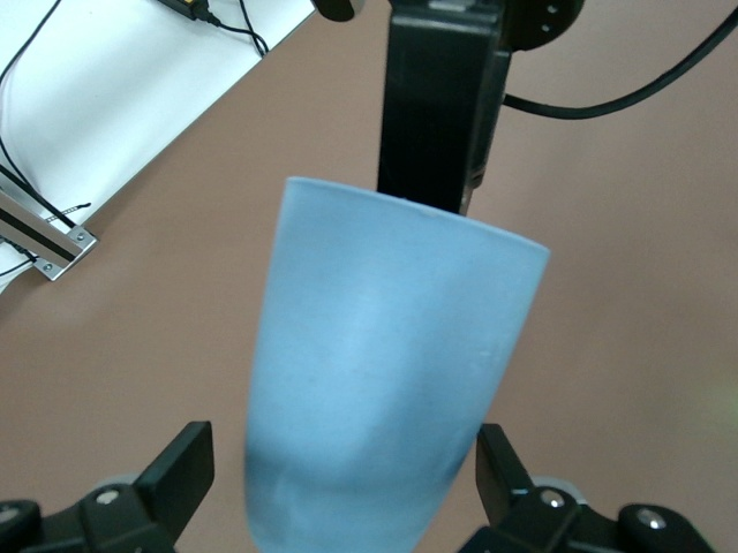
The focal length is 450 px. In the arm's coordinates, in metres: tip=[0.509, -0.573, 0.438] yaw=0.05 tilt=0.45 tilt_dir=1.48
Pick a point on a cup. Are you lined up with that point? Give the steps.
Cup: at (398, 298)
Going straight down, the gripper lands at: (344, 450)
Offset right in the image ≈ 0.014 m
Offset up in the image ≈ 0.037 m
Image right, in the arm's axes = (cos(yaw), sin(yaw)) = (cos(0.05), sin(0.05)) = (0.999, 0.050)
Image up, in the arm's axes = (-sin(yaw), cos(yaw)) = (-0.050, 0.999)
Move = offset right * image right + offset up * image up = 0.014 * (0.999, 0.050) + 0.037 * (-0.050, 0.999) = (0.012, 0.038) m
New position = tip + move = (0.509, -0.573) + (0.012, 0.038) = (0.521, -0.535) m
Length of the move = sqrt(0.012^2 + 0.038^2) = 0.040 m
Lined up (within 0.02 m)? 0.040 >= 0.02, so no
